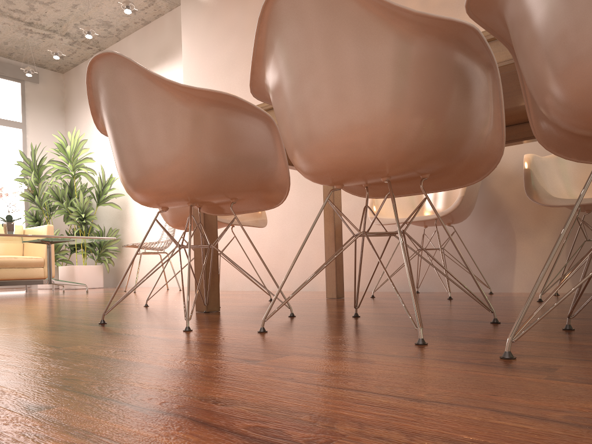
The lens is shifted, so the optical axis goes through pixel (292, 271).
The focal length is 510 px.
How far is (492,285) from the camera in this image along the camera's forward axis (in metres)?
3.10

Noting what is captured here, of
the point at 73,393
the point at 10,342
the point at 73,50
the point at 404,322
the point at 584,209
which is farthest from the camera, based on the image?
the point at 73,50

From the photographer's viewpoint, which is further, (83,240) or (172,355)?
(83,240)

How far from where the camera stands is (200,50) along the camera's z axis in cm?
482

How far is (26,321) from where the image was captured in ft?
6.64

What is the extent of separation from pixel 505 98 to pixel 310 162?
38.8 inches

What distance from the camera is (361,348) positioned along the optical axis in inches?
43.1

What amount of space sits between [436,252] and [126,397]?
288cm

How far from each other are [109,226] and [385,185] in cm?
639

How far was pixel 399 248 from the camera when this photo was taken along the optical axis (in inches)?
138

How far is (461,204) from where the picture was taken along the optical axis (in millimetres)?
2744

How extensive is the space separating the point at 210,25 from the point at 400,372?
4691mm

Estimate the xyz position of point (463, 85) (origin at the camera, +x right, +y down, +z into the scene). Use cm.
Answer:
(43, -47, 127)

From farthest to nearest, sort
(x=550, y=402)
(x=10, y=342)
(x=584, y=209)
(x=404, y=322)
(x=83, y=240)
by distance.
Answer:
(x=83, y=240), (x=584, y=209), (x=404, y=322), (x=10, y=342), (x=550, y=402)

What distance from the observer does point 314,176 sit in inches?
54.7

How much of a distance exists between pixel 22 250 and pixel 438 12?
552 centimetres

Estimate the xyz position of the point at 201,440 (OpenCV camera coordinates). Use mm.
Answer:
(-93, 174, 524)

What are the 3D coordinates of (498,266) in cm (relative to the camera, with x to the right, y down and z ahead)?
(124, -3, 307)

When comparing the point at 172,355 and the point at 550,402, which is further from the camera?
the point at 172,355

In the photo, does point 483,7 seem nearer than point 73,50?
Yes

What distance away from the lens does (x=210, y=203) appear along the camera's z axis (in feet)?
6.13

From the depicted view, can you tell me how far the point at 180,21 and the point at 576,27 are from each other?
6183 mm

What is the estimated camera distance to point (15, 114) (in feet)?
24.8
